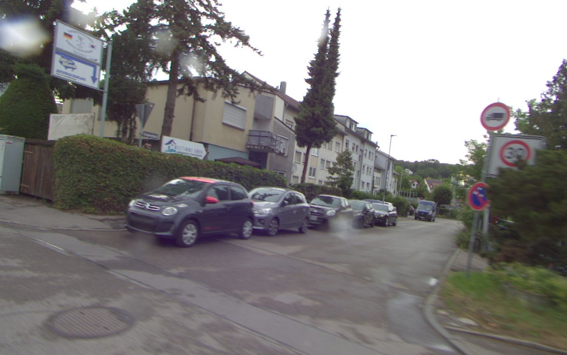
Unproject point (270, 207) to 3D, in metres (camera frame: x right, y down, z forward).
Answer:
(-0.40, 0.88, 10.76)

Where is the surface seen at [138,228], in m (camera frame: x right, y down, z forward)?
(-3.01, 1.02, 7.11)

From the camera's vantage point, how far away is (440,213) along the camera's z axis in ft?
258

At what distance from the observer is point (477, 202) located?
7.79 m

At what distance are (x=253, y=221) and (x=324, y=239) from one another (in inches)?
117

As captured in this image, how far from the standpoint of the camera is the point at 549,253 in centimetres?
734

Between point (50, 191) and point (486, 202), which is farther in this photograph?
point (50, 191)

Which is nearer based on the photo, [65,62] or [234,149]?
[65,62]

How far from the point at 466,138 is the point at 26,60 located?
1127 inches

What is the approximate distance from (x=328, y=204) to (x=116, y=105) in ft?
33.4

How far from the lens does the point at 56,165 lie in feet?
30.2

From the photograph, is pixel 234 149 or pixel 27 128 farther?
pixel 234 149

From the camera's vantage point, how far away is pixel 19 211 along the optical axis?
8016mm

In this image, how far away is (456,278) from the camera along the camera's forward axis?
25.5 feet

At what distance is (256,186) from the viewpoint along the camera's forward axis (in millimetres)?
14885

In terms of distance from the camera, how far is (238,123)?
21.9m

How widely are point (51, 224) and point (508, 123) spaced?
9898mm

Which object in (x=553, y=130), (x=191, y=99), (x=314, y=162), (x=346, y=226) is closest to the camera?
(x=346, y=226)

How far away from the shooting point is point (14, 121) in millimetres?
11672

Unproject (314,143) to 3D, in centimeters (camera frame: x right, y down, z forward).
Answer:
(188, -204, 2193)

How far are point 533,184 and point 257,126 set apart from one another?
2070 centimetres

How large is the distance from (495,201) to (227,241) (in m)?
5.68

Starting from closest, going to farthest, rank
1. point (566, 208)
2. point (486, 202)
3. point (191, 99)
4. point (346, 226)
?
point (566, 208) < point (486, 202) < point (346, 226) < point (191, 99)
